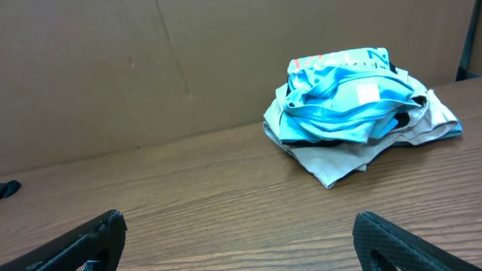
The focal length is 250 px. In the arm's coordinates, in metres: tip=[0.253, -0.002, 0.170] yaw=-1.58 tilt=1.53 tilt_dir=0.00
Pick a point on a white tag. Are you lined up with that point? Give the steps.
White tag: at (367, 90)
Where the gripper would land if lowered vertically: below the picture
Gap right in the picture: about 0.162 m
Gap up in the picture: about 0.252 m
Picture right, in the arm's axes = (cos(yaw), sin(yaw)) = (cos(-1.58), sin(-1.58)) = (-0.009, -1.000)
Picture up, in the arm's axes = (-sin(yaw), cos(yaw)) = (1.000, -0.009)
Move = gap right * picture right + gap up * picture up = 0.162 * (-0.009, -1.000) + 0.252 * (1.000, -0.009) = (0.251, -0.164) m
New position = tip + move = (0.253, -0.002) + (0.251, -0.164) = (0.504, -0.166) m
Distance to move = sqrt(0.251^2 + (-0.164)^2) = 0.300 m
Lined up (within 0.02 m)? 0.300 >= 0.02, so no
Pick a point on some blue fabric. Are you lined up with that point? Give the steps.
Blue fabric: at (328, 112)
Where the gripper would land if lowered vertically: below the picture
Gap right in the picture: about 0.108 m
Gap up in the picture: about 0.249 m
Picture right, in the arm's axes = (cos(yaw), sin(yaw)) = (cos(-1.58), sin(-1.58)) = (-0.009, -1.000)
Picture up, in the arm's axes = (-sin(yaw), cos(yaw)) = (1.000, -0.009)
Move = gap right * picture right + gap up * picture up = 0.108 * (-0.009, -1.000) + 0.249 * (1.000, -0.009) = (0.248, -0.110) m
New position = tip + move = (0.253, -0.002) + (0.248, -0.110) = (0.501, -0.112) m
Distance to move = sqrt(0.248^2 + (-0.110)^2) = 0.271 m
Lined up (within 0.02 m)? 0.271 >= 0.02, so no
